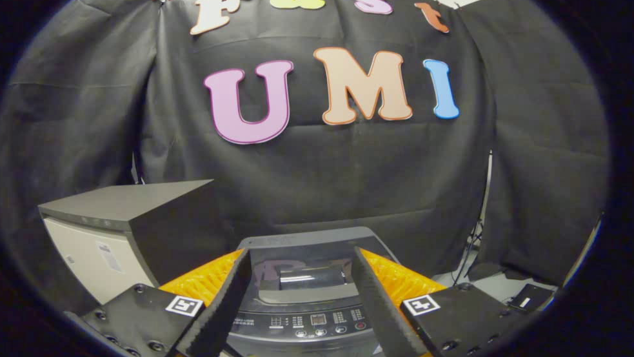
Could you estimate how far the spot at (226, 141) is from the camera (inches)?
About 25.2in.

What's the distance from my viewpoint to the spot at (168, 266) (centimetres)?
Approximately 20.6cm.

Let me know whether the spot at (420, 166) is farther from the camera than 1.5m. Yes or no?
No

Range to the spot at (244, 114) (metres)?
The spot at (244, 114) sits about 0.625m away.

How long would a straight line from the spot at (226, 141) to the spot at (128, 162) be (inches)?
Roughly 15.3in.

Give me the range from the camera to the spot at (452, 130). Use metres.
Its depth is about 0.699m.

